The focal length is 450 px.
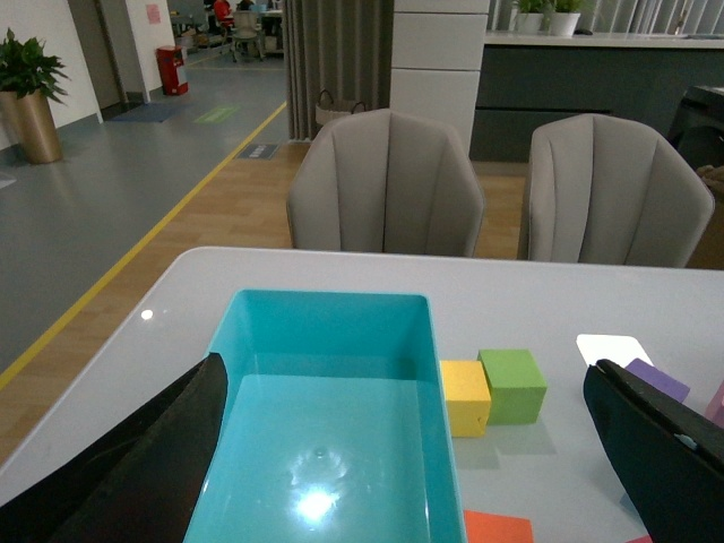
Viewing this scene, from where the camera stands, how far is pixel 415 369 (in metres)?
0.585

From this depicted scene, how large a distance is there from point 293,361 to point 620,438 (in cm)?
54.5

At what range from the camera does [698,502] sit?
0.071 meters

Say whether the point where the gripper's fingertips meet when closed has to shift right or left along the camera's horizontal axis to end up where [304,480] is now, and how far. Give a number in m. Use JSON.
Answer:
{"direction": "left", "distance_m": 0.067}

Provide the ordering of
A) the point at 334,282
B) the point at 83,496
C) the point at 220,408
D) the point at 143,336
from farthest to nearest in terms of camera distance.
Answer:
1. the point at 334,282
2. the point at 143,336
3. the point at 220,408
4. the point at 83,496

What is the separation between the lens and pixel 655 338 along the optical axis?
0.680 metres

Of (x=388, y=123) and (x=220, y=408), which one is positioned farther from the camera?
(x=388, y=123)

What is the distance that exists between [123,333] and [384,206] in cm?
56.8

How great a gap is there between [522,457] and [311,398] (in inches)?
9.83

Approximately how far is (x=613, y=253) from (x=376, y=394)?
0.727 meters

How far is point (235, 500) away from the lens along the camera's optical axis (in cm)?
44.1

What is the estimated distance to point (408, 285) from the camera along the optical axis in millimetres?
880

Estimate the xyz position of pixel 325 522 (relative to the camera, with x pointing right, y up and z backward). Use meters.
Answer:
(-0.034, -0.231, -0.424)

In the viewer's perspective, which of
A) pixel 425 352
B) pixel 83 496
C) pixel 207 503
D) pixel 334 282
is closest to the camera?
pixel 83 496

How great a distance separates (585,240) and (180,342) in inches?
33.67

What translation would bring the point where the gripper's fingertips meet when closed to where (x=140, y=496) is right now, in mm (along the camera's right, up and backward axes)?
(-43, -12, 32)

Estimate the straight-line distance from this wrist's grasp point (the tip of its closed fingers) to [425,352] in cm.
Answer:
43.1

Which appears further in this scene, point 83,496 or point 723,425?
point 723,425

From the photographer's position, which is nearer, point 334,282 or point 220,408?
point 220,408

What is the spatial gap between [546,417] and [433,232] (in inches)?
20.63

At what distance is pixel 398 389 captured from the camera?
56.6 cm

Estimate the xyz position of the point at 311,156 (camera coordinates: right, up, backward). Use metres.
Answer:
(-0.104, 0.254, -0.944)

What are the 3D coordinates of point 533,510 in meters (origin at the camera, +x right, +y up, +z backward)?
(0.169, -0.229, -0.440)

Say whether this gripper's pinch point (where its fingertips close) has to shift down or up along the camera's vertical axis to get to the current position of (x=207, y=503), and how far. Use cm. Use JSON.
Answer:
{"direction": "down", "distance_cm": 19.9}

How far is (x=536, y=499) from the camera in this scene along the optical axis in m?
0.450

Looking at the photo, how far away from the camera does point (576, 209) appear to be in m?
0.979

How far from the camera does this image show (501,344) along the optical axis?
0.655 meters
